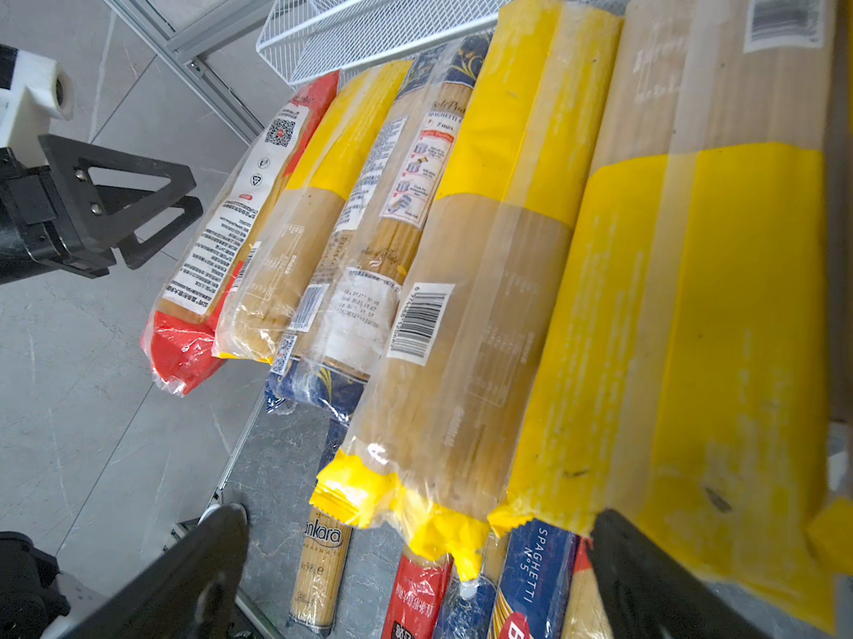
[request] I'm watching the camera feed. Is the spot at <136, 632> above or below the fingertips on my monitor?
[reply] below
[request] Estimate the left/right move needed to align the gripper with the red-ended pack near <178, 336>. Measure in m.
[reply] left 0.173 m
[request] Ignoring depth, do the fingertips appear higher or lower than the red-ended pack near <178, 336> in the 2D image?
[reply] lower
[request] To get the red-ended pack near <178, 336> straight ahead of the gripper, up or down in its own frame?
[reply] down
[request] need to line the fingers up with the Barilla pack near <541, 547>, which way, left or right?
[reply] right
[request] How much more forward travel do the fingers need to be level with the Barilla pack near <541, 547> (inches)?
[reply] 7.2 in
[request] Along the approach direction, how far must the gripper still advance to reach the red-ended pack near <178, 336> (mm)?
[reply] 172 mm
